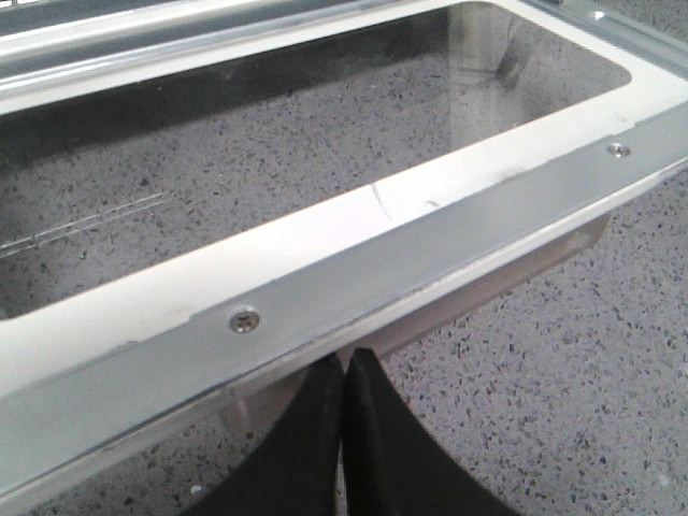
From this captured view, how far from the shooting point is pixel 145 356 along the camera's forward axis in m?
0.092

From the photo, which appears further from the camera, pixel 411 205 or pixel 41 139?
pixel 41 139

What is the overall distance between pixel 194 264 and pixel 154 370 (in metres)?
0.026

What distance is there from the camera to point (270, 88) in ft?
0.837

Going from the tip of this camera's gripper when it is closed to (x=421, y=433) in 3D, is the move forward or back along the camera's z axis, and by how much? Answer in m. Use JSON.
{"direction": "back", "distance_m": 0.037}

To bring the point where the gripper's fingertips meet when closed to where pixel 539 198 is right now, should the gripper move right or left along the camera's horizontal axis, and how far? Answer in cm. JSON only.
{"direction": "right", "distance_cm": 4.6}

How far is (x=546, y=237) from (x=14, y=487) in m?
0.109

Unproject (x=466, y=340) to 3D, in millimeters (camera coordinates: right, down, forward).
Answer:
(47, 40, 207)

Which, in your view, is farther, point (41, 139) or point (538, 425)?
point (41, 139)

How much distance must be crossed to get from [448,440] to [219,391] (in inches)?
4.80

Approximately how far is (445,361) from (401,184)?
0.313 feet

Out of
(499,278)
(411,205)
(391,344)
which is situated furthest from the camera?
(499,278)

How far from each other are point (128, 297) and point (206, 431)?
3.44 inches

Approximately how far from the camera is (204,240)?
0.207 metres

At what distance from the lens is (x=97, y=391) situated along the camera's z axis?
3.40 inches

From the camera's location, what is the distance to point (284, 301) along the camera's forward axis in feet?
0.334

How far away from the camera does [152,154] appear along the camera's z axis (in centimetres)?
22.6

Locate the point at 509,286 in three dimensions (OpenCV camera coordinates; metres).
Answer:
(0.064, 0.020, 0.208)

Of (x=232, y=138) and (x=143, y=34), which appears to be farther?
(x=232, y=138)

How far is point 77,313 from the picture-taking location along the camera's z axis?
0.100 metres

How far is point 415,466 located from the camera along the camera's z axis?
0.071 metres

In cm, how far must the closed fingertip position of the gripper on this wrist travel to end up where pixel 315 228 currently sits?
3.5

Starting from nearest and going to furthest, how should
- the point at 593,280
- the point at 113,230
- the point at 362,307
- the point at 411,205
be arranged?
the point at 362,307 < the point at 411,205 < the point at 113,230 < the point at 593,280

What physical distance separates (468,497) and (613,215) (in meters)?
0.224

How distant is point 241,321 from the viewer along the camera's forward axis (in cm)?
9.8

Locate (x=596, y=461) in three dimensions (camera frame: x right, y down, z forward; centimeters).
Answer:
(9.0, 8.0, 19.2)

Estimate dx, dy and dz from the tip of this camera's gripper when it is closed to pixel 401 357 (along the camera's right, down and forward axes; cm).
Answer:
(2.2, 1.2, 8.2)
